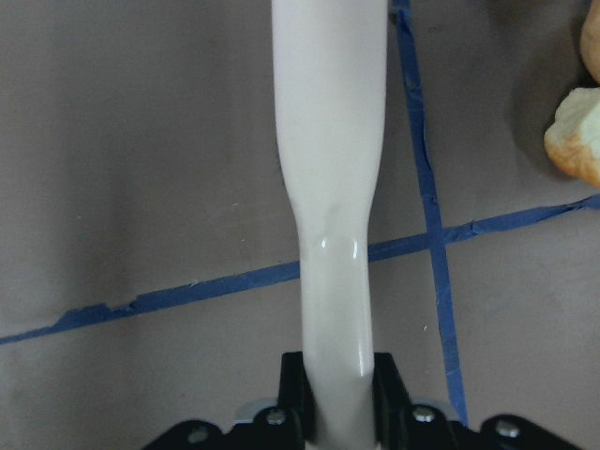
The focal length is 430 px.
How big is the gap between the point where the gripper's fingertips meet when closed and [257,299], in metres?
0.10

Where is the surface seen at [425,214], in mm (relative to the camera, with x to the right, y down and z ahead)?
(74, -8, 261)

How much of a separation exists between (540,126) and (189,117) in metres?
0.21

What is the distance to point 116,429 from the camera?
241 mm

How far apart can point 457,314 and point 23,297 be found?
0.25m

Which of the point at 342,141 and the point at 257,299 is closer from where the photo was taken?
the point at 342,141

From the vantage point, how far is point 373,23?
0.450 ft

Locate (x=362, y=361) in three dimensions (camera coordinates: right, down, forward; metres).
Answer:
(0.018, 0.042, 0.134)

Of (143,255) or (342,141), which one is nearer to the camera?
(342,141)

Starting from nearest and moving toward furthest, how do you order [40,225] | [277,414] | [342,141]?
[277,414] → [342,141] → [40,225]

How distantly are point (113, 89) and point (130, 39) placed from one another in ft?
0.09

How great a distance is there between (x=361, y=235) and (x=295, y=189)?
2.6 cm

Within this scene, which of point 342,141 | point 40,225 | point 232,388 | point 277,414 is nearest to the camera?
point 277,414

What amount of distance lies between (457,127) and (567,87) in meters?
0.08

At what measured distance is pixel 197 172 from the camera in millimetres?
237

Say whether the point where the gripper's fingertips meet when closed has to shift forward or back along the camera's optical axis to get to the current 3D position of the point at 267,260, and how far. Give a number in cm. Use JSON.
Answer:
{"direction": "forward", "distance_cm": 8.7}

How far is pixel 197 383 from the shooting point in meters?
0.25

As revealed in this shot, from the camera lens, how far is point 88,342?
0.771 feet

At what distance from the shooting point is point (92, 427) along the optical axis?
0.783 feet

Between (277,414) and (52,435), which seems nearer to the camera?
(277,414)

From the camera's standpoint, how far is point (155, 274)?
238mm

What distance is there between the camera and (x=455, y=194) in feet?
0.86

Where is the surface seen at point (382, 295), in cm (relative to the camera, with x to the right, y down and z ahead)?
(4.8, 4.1, 26.1)

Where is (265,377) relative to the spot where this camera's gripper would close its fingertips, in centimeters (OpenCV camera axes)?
(-3.4, 3.0, 9.3)

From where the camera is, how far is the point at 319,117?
135mm

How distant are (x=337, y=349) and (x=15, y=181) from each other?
190 mm

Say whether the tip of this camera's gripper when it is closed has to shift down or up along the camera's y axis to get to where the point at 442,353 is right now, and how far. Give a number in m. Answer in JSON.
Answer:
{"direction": "down", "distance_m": 0.022}
